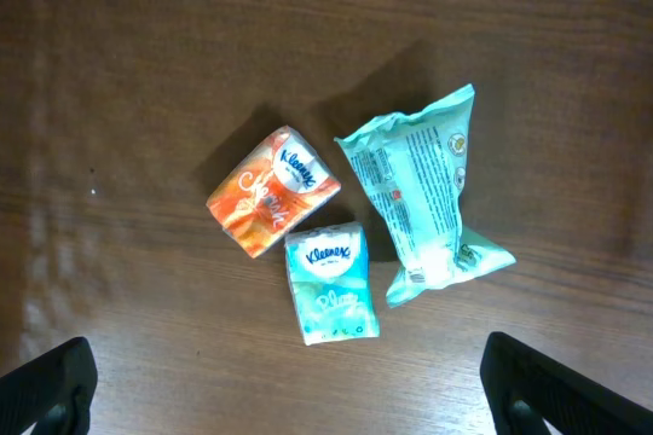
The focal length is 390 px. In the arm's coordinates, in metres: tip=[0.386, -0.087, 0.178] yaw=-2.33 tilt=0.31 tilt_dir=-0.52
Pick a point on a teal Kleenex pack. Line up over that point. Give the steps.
Teal Kleenex pack: at (327, 251)
Where the gripper would land: (309, 231)
Gap right in the image ~ 0.012 m
Gap up in the image ~ -0.012 m
Image right, in the arm's axes = (cos(yaw), sin(yaw)) = (cos(-2.33), sin(-2.33)) = (-0.688, -0.725)
Image up, in the arm's axes = (-sin(yaw), cos(yaw)) = (0.725, -0.688)
Move = gap right * image right + gap up * image up = 0.012 * (-0.688, -0.725) + (-0.012) * (0.725, -0.688) = (-0.017, 0.000) m
Target = tip + move = (0.386, -0.087) + (-0.017, 0.000) = (0.369, -0.087) m
Distance to move = sqrt((-0.017)**2 + 0.000**2) = 0.017 m
Lined up already (within 0.02 m)? 0.017 < 0.02, so yes
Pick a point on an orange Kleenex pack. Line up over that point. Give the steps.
Orange Kleenex pack: at (281, 183)
Where the gripper would land: (309, 231)
Gap right in the image ~ -0.018 m
Gap up in the image ~ 0.031 m
Image right, in the arm's axes = (cos(yaw), sin(yaw)) = (cos(-2.33), sin(-2.33)) = (-0.688, -0.725)
Image up, in the arm's axes = (-sin(yaw), cos(yaw)) = (0.725, -0.688)
Move = gap right * image right + gap up * image up = -0.018 * (-0.688, -0.725) + 0.031 * (0.725, -0.688) = (0.035, -0.008) m
Target = tip + move = (0.386, -0.087) + (0.035, -0.008) = (0.421, -0.095) m
Distance to move = sqrt(0.035**2 + (-0.008)**2) = 0.036 m
Lined up already (within 0.02 m)? 0.036 >= 0.02, so no
